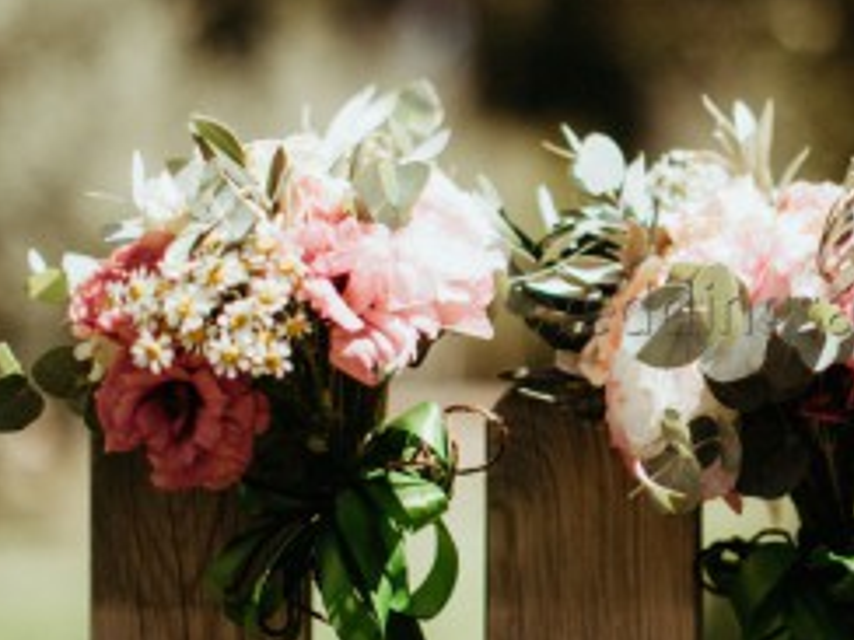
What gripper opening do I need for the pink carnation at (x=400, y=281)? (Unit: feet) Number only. 0.3
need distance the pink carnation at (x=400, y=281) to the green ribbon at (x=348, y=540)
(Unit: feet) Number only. 0.4
